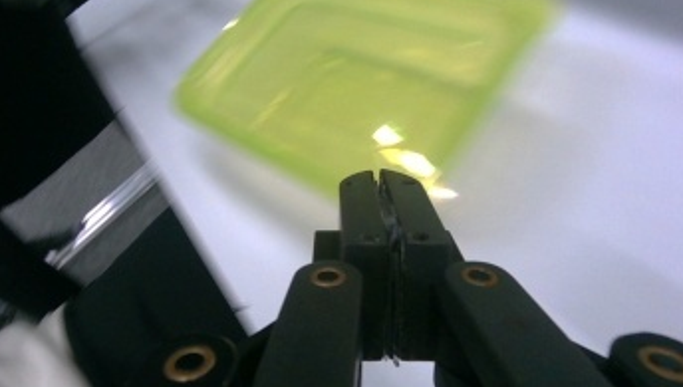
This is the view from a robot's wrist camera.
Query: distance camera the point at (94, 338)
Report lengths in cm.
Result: Looks like 34.0 centimeters.
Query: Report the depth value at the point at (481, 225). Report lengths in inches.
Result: It's roughly 7.1 inches from the lens.
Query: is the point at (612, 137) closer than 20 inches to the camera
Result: Yes.
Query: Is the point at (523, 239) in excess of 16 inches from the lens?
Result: No.
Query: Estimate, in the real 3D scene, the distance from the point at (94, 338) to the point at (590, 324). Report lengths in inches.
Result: The distance is about 13.6 inches.
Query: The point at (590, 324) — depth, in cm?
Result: The camera is 15.0 centimeters from the point at (590, 324).
